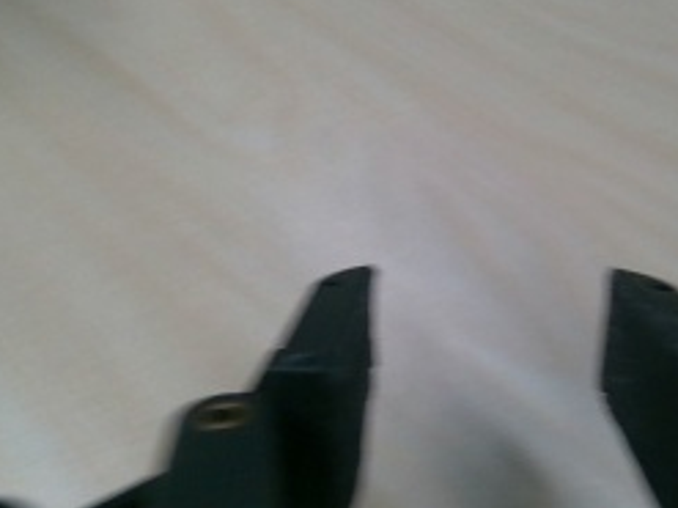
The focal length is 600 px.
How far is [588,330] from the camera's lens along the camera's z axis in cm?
14.4

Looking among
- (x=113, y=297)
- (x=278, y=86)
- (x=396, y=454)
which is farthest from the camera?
(x=278, y=86)

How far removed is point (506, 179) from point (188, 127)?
10.0 centimetres

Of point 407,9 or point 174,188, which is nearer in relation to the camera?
point 174,188

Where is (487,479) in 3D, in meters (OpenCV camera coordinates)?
(0.033, 0.050, 0.127)

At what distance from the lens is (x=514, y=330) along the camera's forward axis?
0.146 metres

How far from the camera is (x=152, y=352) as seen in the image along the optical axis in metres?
0.154

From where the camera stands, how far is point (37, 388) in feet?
0.498

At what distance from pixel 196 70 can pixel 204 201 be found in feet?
0.186

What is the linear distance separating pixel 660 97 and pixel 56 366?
193mm

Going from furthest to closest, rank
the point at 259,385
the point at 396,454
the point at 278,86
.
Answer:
the point at 278,86 > the point at 396,454 > the point at 259,385

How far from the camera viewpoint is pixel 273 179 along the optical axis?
180mm

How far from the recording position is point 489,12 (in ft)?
0.703

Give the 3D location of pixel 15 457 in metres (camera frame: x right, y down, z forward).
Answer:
(-0.071, 0.046, 0.143)

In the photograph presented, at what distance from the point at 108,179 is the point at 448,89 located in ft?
0.355

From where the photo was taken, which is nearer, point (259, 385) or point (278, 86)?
point (259, 385)

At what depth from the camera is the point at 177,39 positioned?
21.9cm

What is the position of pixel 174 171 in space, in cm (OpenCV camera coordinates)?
(-4.8, -2.4, 18.5)

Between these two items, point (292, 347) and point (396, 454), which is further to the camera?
point (396, 454)

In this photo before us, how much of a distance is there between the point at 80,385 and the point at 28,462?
0.019 meters

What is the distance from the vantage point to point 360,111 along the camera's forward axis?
0.633 feet

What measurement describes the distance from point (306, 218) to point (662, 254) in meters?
0.100

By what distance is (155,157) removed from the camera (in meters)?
0.189
